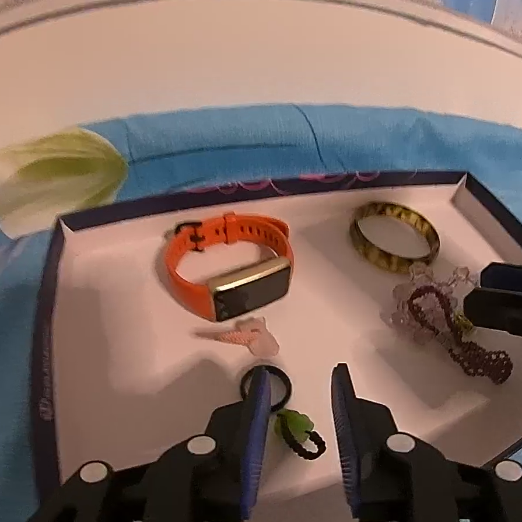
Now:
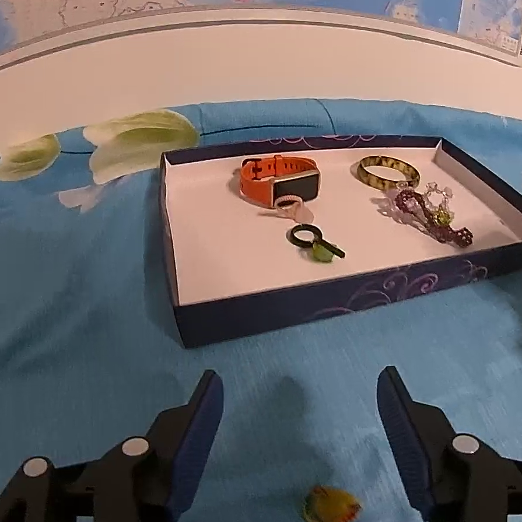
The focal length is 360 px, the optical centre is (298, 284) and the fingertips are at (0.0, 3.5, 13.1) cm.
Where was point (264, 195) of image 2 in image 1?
[200, 308]
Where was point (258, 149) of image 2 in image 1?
[202, 200]
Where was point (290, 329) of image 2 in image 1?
out of view
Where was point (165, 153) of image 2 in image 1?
[64, 216]
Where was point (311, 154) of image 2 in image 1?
[281, 207]
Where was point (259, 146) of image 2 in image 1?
[204, 197]
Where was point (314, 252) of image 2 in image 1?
[281, 425]
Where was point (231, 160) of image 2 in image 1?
[161, 219]
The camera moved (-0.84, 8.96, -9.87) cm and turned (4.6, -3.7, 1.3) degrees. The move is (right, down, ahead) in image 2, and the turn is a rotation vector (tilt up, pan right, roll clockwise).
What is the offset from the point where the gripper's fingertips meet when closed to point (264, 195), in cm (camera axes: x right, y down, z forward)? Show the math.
Match in image 1: (200, 308)
Lens distortion: small
Without the rotation = (200, 308) rotated by (-4.6, 3.7, -1.3) degrees = (225, 339)
Parallax in y = 339 - 195 = 144 px
Pixels from centre = 339 - 284 = 55 px
Depth = (focal length * move down - pixels from centre * move ahead) / parallax = (360 * 8.96 - 55 * (-9.87)) / 144 = (3225.6 - (-542.85)) / 144 = 3768.45 / 144 = 26.2 cm
Right of the camera: about -2.5 cm
Down from the camera: about -6.7 cm
From the fingertips = (right, down, depth) - fingertips = (-2.5, -6.7, 26.2) - (0.0, 3.5, 13.1) = (-2.5, -10.2, 13.1) cm
If I closed now, would that point be between the fingertips? no
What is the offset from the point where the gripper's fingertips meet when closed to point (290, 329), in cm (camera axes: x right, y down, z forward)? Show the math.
Match in image 1: out of view, so can't triangulate
Depth: about 18.9 cm
Right of the camera = (x - centre x) * depth / focal length = (290 - 298) * 18.9 / 360 = -0.4 cm
Down from the camera = (y - centre y) * depth / focal length = (329 - 284) * 18.9 / 360 = 2.4 cm
From the fingertips = (right, down, depth) - fingertips = (-0.4, 2.4, 18.9) - (0.0, 3.5, 13.1) = (-0.4, -1.1, 5.8) cm
If I closed now, would that point be between the fingertips? no
